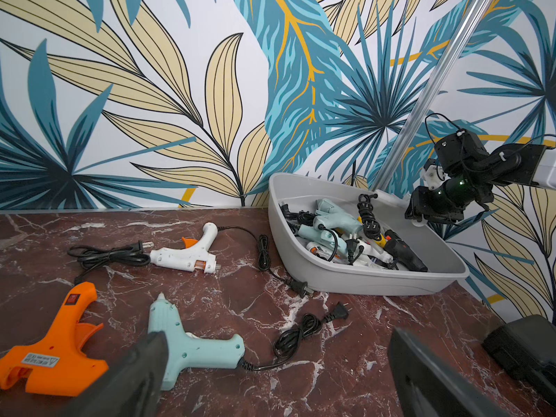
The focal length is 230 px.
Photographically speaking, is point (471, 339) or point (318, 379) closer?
point (318, 379)

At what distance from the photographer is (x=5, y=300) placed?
10.99 inches

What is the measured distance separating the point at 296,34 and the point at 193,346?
545mm

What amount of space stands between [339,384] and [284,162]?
0.472 metres

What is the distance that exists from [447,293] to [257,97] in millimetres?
653

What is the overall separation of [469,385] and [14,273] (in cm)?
46.8

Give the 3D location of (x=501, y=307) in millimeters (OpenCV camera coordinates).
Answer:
(594, 246, 620)

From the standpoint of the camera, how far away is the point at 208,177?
1.803 ft

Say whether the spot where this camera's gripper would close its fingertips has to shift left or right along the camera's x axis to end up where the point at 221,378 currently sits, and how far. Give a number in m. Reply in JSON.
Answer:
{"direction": "left", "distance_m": 0.070}

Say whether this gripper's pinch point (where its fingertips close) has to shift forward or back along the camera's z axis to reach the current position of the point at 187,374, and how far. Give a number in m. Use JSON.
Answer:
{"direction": "forward", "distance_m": 0.185}

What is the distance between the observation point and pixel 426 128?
0.765 meters

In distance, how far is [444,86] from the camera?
72.0 cm

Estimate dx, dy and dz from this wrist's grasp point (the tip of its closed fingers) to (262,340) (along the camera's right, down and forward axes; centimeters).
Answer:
(-2.3, 13.0, 24.8)

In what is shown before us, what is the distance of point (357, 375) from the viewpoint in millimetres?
348

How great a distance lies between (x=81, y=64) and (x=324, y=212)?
0.531 metres

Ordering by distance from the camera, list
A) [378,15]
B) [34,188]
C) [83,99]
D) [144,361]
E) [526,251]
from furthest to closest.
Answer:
[526,251] → [378,15] → [34,188] → [83,99] → [144,361]

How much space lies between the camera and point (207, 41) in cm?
41.0

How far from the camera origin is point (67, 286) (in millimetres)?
315

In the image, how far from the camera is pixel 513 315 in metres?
0.601

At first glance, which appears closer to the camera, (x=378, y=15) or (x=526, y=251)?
(x=378, y=15)

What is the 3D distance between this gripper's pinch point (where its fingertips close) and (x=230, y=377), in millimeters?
253

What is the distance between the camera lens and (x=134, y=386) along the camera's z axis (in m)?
0.075

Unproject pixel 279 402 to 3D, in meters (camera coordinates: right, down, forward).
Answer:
(0.002, 0.223, 0.288)

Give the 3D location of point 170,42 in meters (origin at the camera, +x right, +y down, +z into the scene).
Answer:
(-0.179, -0.257, 0.385)

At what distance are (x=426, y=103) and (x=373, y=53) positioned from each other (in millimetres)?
286

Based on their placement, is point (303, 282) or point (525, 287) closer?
point (303, 282)

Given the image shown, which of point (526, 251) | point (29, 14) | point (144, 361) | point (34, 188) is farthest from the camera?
point (526, 251)
